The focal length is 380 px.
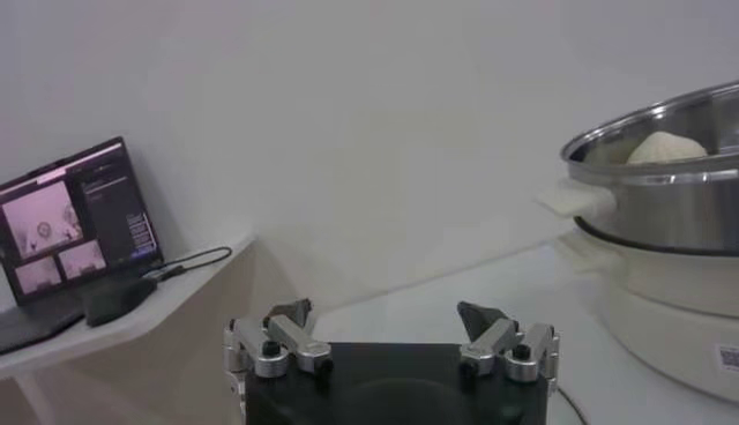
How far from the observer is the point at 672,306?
12.64 inches

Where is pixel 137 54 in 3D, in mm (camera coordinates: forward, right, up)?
(692, -430, 293)

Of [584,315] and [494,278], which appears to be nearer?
[584,315]

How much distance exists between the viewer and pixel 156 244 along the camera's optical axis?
2.376 ft

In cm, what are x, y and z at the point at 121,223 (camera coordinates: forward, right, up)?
(72.6, -48.1, -1.8)

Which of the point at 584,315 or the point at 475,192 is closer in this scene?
the point at 584,315

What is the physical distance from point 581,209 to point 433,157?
377 millimetres

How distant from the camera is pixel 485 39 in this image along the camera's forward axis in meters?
0.634

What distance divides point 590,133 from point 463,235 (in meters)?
0.311

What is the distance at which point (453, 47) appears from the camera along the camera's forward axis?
2.106 ft

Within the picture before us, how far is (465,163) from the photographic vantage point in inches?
27.00

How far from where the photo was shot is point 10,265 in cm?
77.3

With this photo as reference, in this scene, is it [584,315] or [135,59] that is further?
[135,59]

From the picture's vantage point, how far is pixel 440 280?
72.1 cm

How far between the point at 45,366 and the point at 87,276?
1.143 feet

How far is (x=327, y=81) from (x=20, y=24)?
58.1 cm

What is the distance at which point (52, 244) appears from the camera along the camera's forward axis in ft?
2.470
